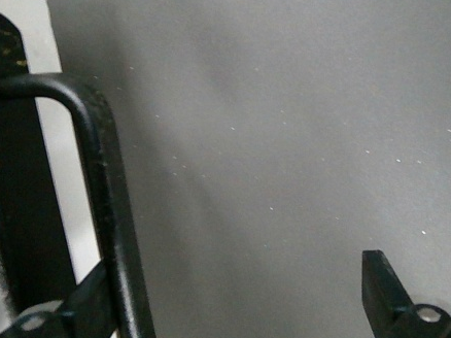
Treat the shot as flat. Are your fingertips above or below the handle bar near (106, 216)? below
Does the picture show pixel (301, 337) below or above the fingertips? below
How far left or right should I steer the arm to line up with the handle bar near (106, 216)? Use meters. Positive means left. +0.042
